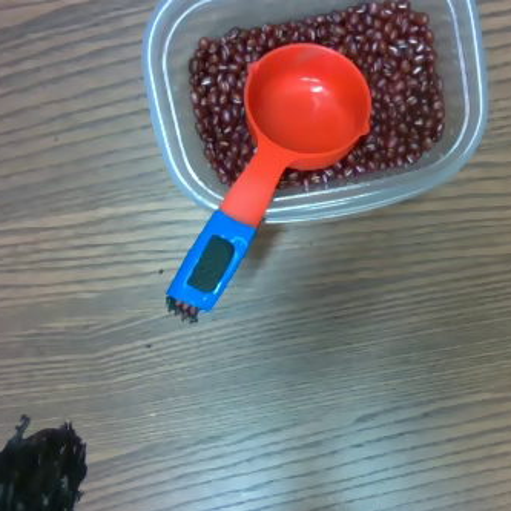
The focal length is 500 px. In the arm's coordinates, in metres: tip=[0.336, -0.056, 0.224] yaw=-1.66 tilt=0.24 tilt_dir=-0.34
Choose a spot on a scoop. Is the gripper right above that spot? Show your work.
Scoop: at (306, 94)
Where the gripper would land: (310, 259)
Offset right in the picture ≈ -0.003 m
Offset up in the picture ≈ 0.096 m
Picture right, in the arm's axes = (cos(yaw), sin(yaw)) = (cos(-1.66), sin(-1.66)) = (-0.089, -0.996)
Picture up, in the arm's axes = (-sin(yaw), cos(yaw)) = (0.996, -0.089)
Move = offset right * picture right + offset up * picture up = -0.003 * (-0.089, -0.996) + 0.096 * (0.996, -0.089) = (0.096, -0.006) m
Target = tip + move = (0.336, -0.056) + (0.096, -0.006) = (0.432, -0.062) m
Length of the move = sqrt(0.096^2 + (-0.006)^2) = 0.096 m
Lined up (within 0.02 m)? 0.096 >= 0.02, so no
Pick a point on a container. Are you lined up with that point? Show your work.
Container: at (454, 43)
Where the gripper would land: (310, 259)
Offset right in the picture ≈ 0.071 m
Offset up in the picture ≈ 0.117 m
Picture right, in the arm's axes = (cos(yaw), sin(yaw)) = (cos(-1.66), sin(-1.66)) = (-0.089, -0.996)
Picture up, in the arm's axes = (-sin(yaw), cos(yaw)) = (0.996, -0.089)
Move = offset right * picture right + offset up * picture up = 0.071 * (-0.089, -0.996) + 0.117 * (0.996, -0.089) = (0.110, -0.081) m
Target = tip + move = (0.336, -0.056) + (0.110, -0.081) = (0.446, -0.137) m
Length of the move = sqrt(0.110^2 + (-0.081)^2) = 0.137 m
Lined up (within 0.02 m)? 0.137 >= 0.02, so no
